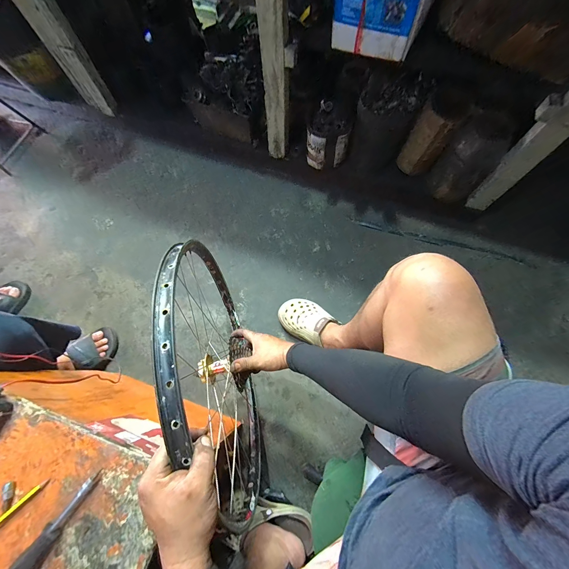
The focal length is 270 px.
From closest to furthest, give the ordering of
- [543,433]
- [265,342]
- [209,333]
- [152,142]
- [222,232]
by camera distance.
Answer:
[543,433] → [265,342] → [209,333] → [222,232] → [152,142]

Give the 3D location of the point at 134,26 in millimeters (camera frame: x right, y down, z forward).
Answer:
(-562, -969, 1015)

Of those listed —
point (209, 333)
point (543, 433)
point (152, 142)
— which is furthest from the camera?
point (152, 142)

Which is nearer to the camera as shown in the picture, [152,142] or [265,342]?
[265,342]

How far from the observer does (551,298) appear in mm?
922

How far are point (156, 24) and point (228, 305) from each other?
3.573 ft

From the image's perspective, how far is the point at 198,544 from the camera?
29.2cm

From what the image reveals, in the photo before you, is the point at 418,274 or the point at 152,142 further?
the point at 152,142

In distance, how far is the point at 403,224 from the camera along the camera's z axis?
3.350ft

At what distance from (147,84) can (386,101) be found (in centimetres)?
98.5

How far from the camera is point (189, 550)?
287 mm

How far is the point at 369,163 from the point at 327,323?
0.58 metres

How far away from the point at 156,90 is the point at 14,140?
726 millimetres

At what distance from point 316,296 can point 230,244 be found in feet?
1.24

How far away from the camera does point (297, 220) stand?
104.0 centimetres

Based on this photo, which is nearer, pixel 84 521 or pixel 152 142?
pixel 84 521

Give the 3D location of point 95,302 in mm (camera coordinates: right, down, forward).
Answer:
(-675, 64, 964)

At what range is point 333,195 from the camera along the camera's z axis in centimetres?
104.3

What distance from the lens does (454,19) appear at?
0.60m

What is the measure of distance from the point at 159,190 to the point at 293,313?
0.76m

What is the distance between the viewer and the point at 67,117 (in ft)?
4.13

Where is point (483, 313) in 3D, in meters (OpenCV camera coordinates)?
(0.280, 0.041, 0.380)

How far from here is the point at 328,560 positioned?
401mm
